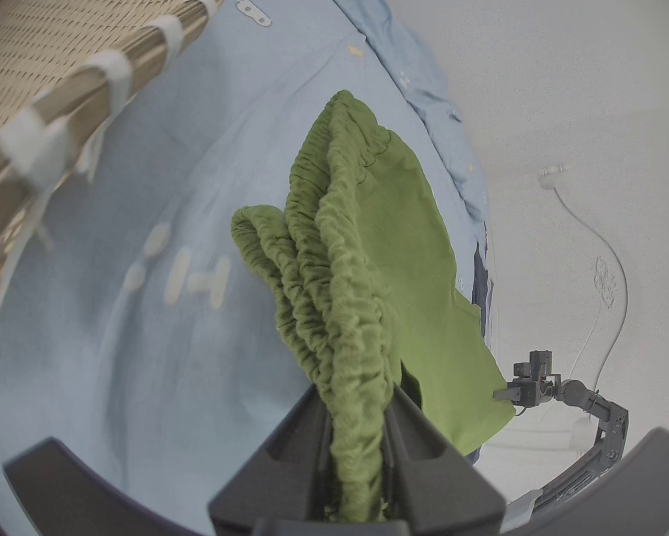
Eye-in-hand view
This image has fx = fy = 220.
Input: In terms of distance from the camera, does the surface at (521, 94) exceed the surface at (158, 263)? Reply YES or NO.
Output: YES
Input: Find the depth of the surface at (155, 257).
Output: About 8.5 cm from the camera.
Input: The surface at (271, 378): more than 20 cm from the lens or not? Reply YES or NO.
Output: NO
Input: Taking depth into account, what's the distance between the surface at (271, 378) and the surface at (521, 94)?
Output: Estimated: 188.8 cm.
